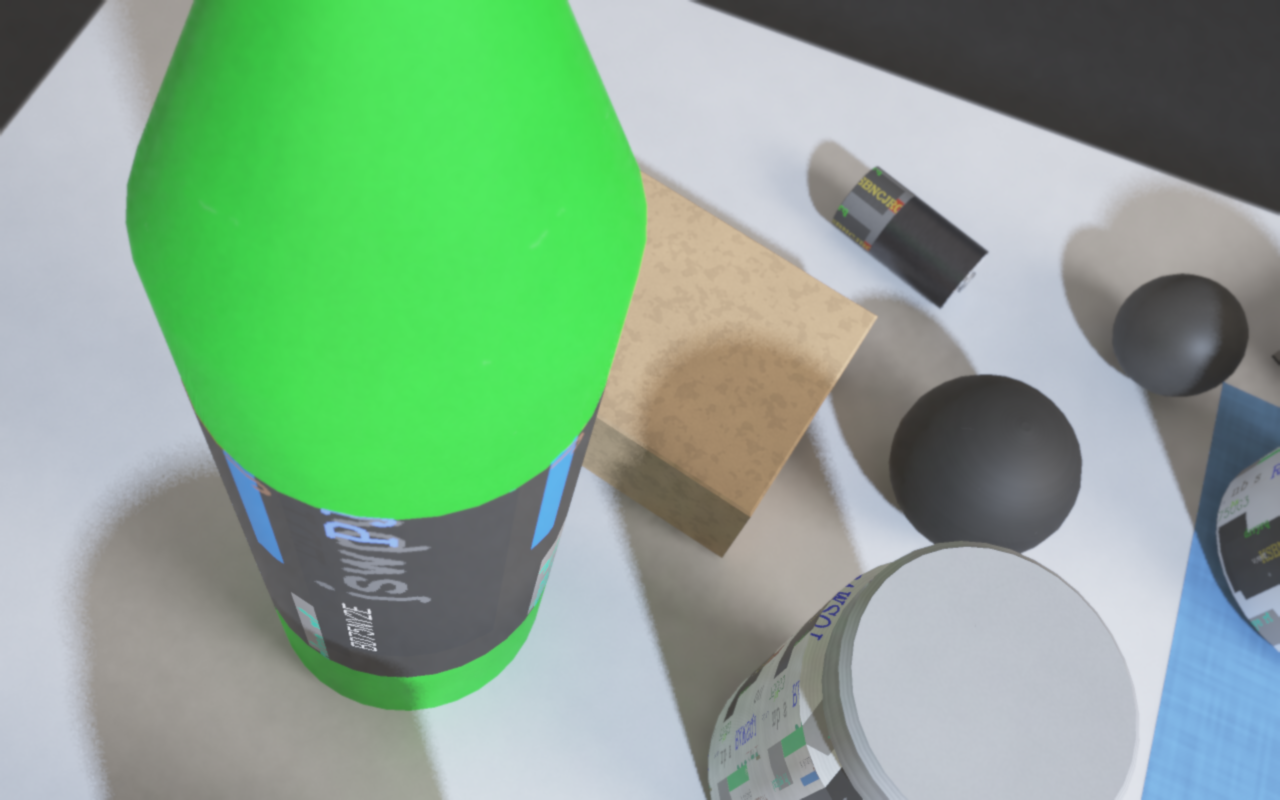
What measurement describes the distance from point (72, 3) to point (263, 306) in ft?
5.411

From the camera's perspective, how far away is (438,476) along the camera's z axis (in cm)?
17.2

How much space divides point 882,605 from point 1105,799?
0.055m

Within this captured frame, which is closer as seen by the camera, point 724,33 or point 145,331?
point 145,331

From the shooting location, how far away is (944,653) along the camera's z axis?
0.749 ft

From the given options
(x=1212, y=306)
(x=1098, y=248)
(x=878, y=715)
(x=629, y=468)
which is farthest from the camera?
(x=1098, y=248)

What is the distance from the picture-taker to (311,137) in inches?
5.01

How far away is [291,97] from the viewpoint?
12.5 cm

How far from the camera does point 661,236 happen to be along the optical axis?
0.358 meters

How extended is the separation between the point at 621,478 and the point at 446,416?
19.6 cm

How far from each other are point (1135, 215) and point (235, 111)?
0.399m

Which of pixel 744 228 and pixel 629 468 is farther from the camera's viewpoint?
pixel 744 228

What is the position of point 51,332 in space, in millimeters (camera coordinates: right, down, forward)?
(-181, -21, 350)

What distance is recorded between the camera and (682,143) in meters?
0.425

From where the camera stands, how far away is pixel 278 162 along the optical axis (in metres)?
0.130

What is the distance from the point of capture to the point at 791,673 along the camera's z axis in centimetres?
25.0

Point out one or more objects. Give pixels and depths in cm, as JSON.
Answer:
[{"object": "ball", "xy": [986, 463], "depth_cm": 32.3}]

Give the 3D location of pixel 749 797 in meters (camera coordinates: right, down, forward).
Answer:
(0.027, 0.098, 0.280)
